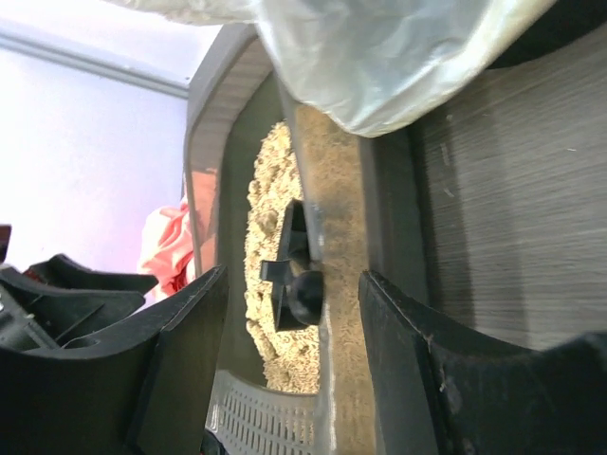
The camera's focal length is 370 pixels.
Work out how far the point at (x=596, y=256) is from the camera's viewpoint.
16.7 cm
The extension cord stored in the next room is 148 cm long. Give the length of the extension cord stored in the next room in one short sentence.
The extension cord is 148 cm long.
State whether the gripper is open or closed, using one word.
Open
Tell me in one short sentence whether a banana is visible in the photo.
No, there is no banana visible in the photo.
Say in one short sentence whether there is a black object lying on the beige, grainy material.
Yes, a black object is lying on the beige, grainy material.
